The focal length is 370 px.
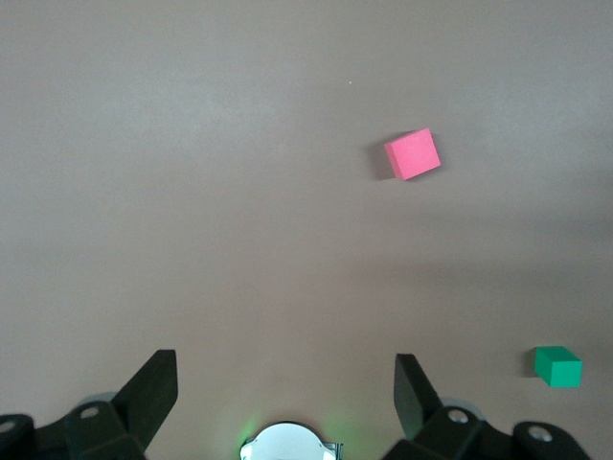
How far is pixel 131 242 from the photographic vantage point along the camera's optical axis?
659mm

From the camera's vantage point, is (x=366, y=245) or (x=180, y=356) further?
(x=180, y=356)

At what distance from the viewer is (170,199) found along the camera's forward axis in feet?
2.100

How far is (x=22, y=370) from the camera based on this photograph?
721mm

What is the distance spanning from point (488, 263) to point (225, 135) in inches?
19.69

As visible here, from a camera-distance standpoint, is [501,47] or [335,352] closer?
[501,47]

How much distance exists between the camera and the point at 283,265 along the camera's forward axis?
0.657 metres

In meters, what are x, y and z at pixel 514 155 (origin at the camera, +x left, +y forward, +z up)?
(-0.337, 0.604, 0.129)

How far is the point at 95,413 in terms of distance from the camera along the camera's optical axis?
104 millimetres

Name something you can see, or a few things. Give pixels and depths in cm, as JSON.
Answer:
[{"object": "pink-red cube", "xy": [412, 154], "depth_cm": 55.6}, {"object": "green cube", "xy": [557, 367], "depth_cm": 63.1}]

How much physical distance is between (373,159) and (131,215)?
1.403 feet

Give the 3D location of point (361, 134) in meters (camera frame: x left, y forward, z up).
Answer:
(-0.085, 0.606, 0.162)

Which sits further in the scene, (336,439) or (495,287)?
(336,439)

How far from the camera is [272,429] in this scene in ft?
2.354

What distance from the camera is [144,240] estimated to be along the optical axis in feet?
2.155

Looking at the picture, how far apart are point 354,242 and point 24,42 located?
2.068 feet

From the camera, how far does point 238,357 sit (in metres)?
0.698

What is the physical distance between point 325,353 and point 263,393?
0.481ft
